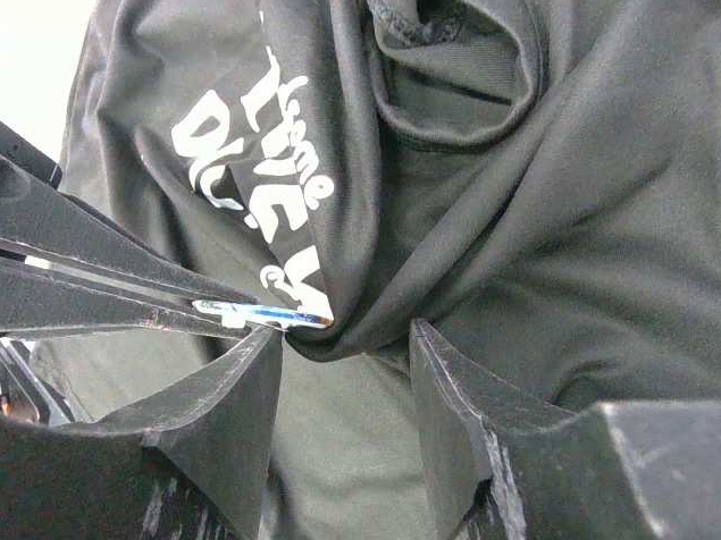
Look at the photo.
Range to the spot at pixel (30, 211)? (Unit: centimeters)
10.2 centimeters

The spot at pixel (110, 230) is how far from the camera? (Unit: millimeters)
116 millimeters

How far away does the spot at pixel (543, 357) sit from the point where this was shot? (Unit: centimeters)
15.3 centimeters

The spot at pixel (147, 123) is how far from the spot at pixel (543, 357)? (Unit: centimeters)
26.1 centimeters

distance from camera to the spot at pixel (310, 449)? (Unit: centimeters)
22.5 centimeters

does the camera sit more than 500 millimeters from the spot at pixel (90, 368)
nope

